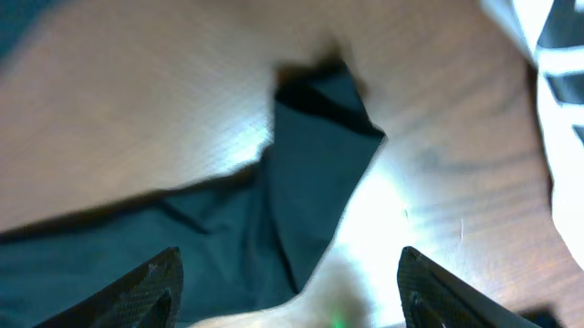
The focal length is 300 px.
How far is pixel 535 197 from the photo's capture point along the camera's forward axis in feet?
0.689

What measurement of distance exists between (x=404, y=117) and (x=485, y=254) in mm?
143

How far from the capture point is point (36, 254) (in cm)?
23.8

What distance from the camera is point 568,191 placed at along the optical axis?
0.187 metres

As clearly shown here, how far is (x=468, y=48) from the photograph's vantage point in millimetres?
165

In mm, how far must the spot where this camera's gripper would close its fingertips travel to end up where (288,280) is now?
155

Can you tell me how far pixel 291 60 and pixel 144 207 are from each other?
0.497 ft

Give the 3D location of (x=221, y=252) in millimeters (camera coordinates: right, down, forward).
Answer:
(-54, 71, 234)

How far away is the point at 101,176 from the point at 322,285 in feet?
0.638

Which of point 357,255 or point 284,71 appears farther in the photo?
point 357,255

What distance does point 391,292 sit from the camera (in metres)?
0.258

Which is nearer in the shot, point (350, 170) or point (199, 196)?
point (350, 170)

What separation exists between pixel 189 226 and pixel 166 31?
0.134 m

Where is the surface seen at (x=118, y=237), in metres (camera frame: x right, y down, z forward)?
(-0.133, 0.058, 0.229)

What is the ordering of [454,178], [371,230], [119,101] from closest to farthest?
1. [119,101]
2. [454,178]
3. [371,230]

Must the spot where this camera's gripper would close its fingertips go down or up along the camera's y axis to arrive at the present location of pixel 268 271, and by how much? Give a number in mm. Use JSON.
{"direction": "down", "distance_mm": 51}

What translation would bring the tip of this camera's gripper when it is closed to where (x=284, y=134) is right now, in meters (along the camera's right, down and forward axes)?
(-0.003, -0.052, 0.090)

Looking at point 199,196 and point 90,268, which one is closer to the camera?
point 199,196

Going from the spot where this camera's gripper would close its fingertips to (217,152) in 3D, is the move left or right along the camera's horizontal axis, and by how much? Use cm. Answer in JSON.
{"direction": "left", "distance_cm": 4.8}

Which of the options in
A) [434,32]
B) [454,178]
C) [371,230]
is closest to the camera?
[434,32]

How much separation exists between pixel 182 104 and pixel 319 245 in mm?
136

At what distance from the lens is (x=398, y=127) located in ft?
0.616

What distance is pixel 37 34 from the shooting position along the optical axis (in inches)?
6.56

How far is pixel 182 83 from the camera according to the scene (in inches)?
7.00

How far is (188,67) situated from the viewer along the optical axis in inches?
6.84

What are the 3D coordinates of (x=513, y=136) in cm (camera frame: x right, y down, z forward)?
(14.4, -1.7, 18.9)

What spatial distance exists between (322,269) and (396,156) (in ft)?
0.374
